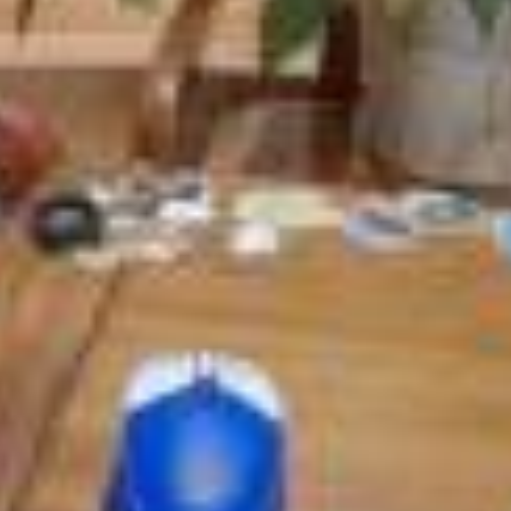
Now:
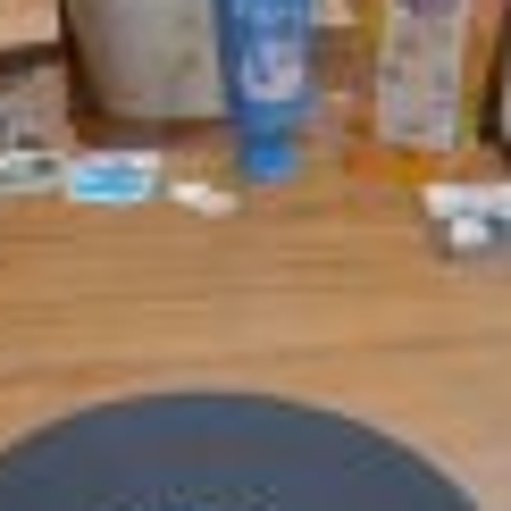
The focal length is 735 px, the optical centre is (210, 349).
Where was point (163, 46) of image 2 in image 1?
[463, 111]
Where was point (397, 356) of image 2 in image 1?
out of view
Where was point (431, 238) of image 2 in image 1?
out of view
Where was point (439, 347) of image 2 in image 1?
out of view
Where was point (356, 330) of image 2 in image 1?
out of view
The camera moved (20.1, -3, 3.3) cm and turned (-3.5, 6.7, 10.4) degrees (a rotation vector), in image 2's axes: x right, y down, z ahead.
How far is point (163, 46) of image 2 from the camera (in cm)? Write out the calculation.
In image 1: (463, 111)
Lens distortion: too large to triangulate
Depth ~ 78.1 cm
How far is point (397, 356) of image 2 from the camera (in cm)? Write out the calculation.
In image 1: out of view, so can't triangulate
Depth ~ 31.3 cm
